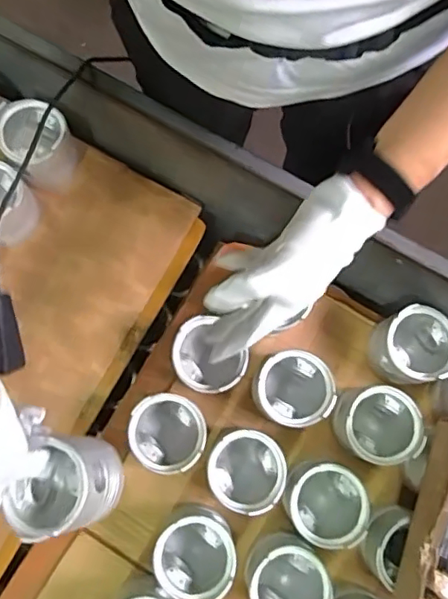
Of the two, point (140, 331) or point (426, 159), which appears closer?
point (426, 159)

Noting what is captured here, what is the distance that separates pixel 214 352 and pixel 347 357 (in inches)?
11.39

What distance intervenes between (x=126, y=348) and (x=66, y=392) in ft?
0.296

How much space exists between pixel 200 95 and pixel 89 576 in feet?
1.828

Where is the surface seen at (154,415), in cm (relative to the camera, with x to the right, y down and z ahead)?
(-8.2, 13.6, 66.6)

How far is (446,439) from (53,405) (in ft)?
1.451

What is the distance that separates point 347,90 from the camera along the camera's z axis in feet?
1.586

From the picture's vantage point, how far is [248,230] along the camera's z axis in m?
0.760

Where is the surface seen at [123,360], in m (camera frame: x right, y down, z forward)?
(-0.128, 0.078, 0.713)

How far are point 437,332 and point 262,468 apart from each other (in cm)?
25.9

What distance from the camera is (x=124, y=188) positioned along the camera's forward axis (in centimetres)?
75.0

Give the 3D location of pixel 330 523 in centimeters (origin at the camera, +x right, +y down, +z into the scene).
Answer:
(11.8, 24.8, 63.4)

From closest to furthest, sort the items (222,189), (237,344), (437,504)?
(237,344) < (437,504) < (222,189)

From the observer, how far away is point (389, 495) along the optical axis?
68.1cm

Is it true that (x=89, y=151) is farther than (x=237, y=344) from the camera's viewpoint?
Yes

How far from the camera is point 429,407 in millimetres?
700

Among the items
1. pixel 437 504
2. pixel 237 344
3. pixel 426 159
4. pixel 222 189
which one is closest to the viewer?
pixel 426 159

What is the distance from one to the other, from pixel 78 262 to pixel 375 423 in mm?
424

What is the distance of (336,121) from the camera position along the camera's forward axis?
76.1cm

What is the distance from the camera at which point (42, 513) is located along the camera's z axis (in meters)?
0.539

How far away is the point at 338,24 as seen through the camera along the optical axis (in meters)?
0.365

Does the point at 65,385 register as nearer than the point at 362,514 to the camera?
No

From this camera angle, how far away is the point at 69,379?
0.694 metres
